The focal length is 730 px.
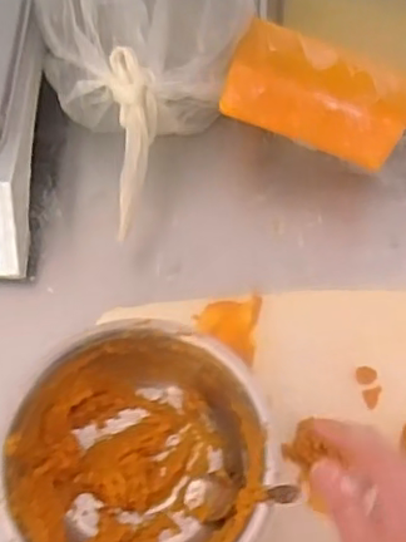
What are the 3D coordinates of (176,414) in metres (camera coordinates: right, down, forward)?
(-0.022, 0.125, 0.640)

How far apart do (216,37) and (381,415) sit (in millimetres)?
405

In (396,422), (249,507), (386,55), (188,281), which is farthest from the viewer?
(386,55)

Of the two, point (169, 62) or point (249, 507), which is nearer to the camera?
point (249, 507)

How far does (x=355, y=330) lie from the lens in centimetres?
71.9

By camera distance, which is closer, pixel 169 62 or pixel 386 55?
pixel 169 62

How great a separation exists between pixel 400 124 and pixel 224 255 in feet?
0.74

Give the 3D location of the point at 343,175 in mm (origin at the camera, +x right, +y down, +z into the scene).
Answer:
(156, -105, 789)

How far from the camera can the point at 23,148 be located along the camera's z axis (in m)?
0.74

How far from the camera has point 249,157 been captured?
0.81 metres

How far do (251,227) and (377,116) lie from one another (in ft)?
0.57

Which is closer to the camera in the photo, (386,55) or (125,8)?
(125,8)

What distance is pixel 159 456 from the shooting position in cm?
62.9

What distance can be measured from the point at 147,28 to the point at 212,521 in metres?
0.46

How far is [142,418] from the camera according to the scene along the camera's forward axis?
638mm

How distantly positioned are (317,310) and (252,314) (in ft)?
0.22

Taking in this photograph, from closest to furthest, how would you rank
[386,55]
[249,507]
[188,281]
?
[249,507] → [188,281] → [386,55]

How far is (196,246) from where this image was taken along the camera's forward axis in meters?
0.78

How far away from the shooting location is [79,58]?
2.321 ft

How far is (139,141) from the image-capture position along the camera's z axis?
696 mm

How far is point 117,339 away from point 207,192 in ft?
0.84

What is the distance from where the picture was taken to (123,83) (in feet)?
2.24

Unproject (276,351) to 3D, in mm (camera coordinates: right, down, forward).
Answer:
(73, 80, 717)
